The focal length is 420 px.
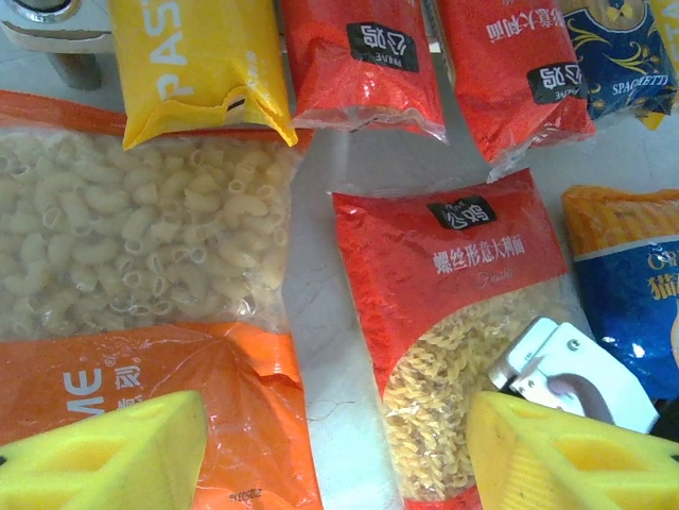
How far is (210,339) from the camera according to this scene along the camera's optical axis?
8.65 inches

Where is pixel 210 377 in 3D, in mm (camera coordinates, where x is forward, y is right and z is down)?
(219, -65, 64)

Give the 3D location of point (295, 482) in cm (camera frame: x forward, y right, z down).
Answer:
(21.2, -1.9, 11.6)

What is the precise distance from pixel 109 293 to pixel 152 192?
52mm

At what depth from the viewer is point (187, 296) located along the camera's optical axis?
0.208 meters

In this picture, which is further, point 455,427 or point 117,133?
point 455,427

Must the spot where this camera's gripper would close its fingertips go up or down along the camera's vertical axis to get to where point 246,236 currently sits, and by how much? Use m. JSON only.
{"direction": "up", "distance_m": 0.045}

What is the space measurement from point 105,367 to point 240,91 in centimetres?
14.4

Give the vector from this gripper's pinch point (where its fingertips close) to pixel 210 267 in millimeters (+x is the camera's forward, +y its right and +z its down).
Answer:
(116, -62, -30)

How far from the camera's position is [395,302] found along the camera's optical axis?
0.802 ft

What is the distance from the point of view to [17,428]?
186 mm

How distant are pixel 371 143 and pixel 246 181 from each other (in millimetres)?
122

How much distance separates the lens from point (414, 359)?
9.56 inches

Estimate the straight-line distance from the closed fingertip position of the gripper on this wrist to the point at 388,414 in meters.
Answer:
0.176

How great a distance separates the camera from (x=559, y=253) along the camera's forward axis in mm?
300

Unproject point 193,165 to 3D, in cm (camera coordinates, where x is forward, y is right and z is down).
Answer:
(21.3, -7.2, -4.7)

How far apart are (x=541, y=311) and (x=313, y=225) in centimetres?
16.8

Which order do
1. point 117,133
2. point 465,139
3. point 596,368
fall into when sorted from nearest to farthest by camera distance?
point 596,368, point 117,133, point 465,139

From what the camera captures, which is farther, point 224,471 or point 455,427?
point 455,427

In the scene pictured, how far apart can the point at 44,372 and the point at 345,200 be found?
0.178 meters

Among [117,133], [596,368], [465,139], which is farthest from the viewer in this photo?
[465,139]

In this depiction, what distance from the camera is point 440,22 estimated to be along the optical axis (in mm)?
244

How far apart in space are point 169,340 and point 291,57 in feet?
0.512

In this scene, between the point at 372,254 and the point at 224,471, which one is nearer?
the point at 224,471

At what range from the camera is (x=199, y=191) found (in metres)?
0.209

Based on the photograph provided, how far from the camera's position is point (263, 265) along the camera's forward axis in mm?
215

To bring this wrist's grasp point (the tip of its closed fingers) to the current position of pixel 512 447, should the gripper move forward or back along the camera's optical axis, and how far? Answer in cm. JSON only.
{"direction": "back", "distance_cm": 2.2}
